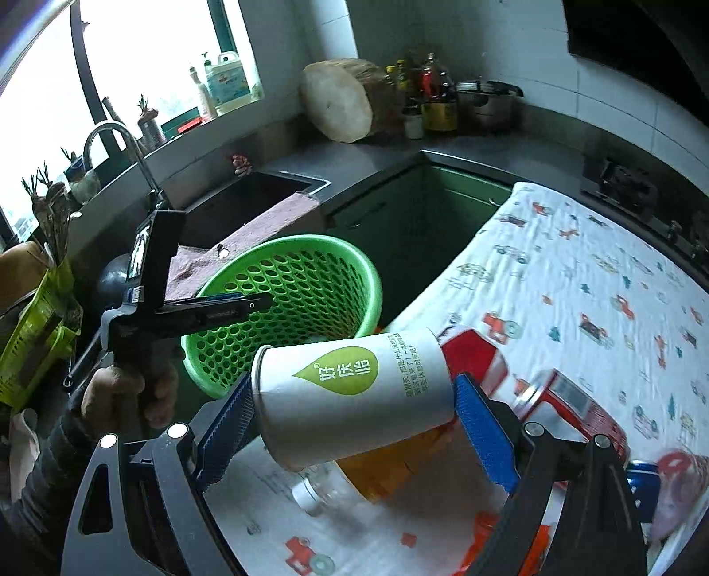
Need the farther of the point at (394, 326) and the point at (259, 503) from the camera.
point at (394, 326)
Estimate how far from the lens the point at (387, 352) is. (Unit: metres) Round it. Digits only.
0.11
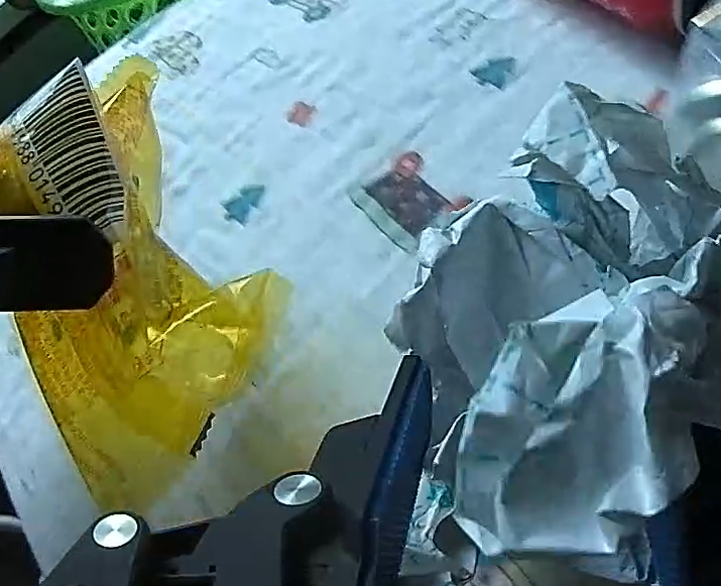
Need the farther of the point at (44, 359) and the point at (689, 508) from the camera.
point at (44, 359)
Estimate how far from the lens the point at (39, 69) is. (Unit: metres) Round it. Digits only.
0.56
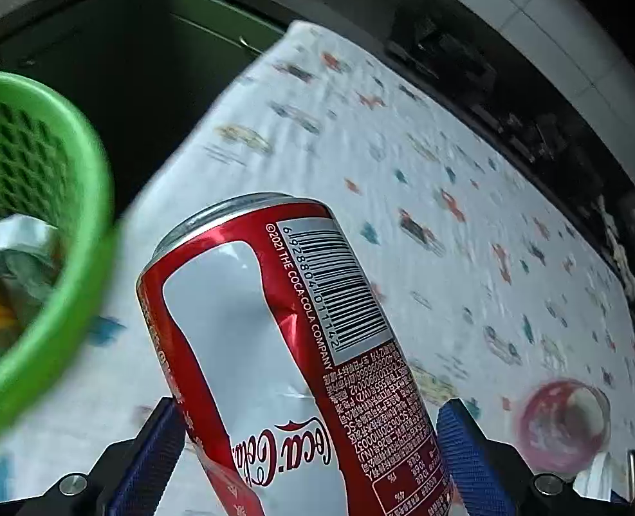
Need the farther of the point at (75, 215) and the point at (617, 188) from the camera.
point at (617, 188)
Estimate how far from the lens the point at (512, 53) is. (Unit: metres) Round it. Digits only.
0.95
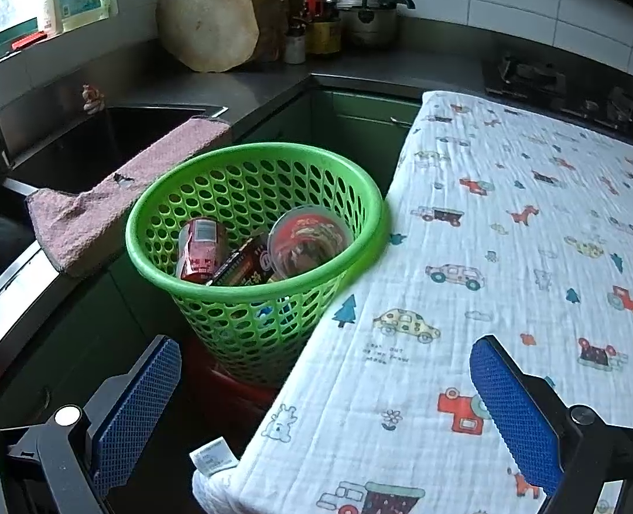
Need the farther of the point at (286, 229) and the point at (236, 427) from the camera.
point at (236, 427)
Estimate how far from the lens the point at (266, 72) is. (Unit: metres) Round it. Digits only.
0.84
